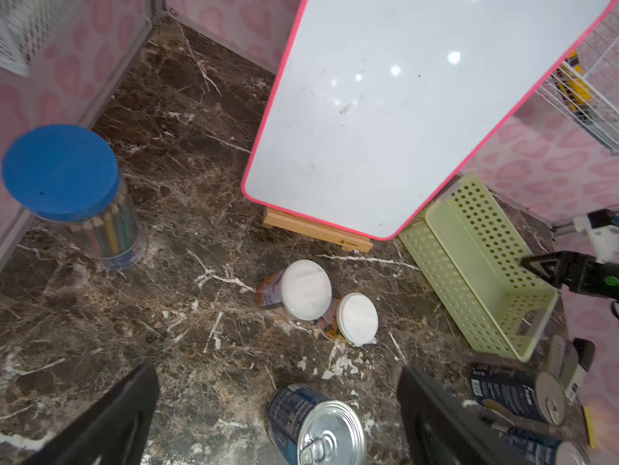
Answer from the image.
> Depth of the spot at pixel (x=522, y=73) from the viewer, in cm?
31.0 centimetres
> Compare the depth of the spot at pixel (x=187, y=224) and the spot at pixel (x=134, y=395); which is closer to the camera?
the spot at pixel (x=134, y=395)
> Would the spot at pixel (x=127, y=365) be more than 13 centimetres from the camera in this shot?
yes
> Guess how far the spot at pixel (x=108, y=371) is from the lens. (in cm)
29.3 centimetres
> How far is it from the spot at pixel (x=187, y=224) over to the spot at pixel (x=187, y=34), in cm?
36.6 centimetres
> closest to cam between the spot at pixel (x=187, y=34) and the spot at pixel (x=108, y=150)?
the spot at pixel (x=108, y=150)
